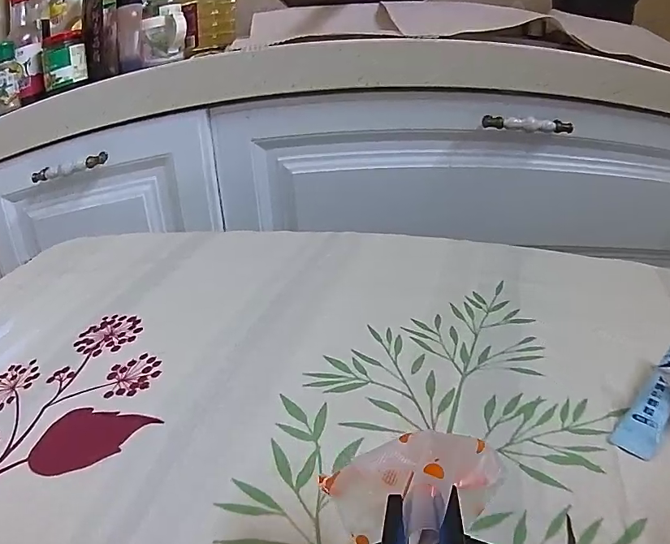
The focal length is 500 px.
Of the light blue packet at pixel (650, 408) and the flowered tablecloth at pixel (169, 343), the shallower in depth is the light blue packet.
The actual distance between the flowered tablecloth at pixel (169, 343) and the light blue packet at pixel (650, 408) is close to 11.3 inches.
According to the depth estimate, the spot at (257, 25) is 27.1 inches from the camera.
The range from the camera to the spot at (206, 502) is 7.6 inches.
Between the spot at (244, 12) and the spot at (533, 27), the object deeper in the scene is the spot at (244, 12).
